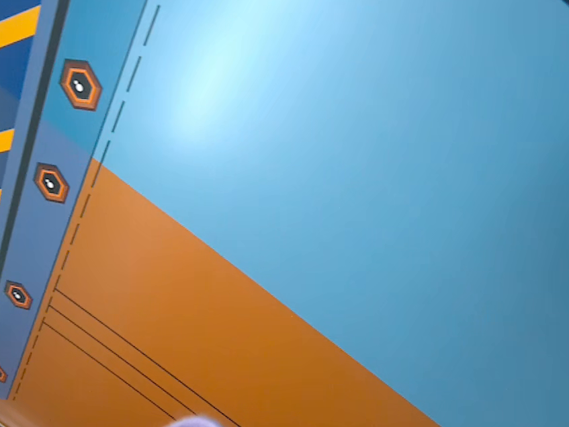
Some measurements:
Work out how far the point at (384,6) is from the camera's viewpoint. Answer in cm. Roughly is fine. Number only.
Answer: 35
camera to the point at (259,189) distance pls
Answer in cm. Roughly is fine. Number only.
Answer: 43
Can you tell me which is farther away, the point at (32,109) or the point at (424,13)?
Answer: point at (32,109)
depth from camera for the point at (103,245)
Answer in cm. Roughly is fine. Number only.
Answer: 51
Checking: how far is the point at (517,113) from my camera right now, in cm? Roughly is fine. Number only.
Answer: 36
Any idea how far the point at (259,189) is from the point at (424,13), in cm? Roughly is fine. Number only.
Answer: 18
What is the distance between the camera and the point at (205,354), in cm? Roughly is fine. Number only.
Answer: 54
